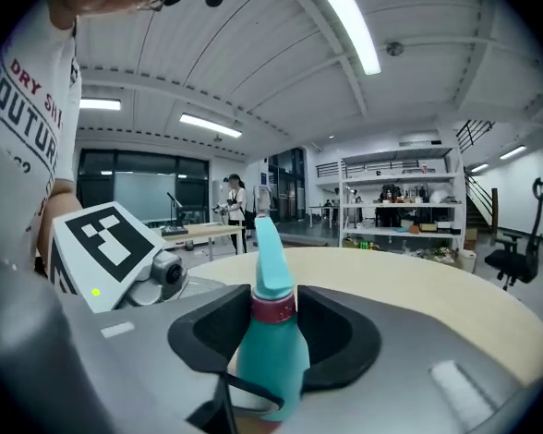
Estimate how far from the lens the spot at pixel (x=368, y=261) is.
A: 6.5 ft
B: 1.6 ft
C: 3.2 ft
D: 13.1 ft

B

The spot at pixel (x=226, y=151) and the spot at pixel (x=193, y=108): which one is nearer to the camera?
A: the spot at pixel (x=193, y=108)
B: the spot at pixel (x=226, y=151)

A

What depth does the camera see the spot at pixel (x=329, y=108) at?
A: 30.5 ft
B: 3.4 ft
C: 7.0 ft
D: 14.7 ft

C

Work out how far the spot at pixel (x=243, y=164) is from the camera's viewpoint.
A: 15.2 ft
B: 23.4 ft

A

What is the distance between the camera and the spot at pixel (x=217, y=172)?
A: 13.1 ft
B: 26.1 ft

A

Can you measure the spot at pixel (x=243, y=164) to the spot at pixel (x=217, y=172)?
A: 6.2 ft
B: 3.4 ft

B

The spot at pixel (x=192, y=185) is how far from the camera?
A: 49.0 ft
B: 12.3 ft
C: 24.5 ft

B

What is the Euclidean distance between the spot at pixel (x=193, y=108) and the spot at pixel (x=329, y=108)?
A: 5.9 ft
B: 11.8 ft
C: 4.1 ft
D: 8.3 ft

D

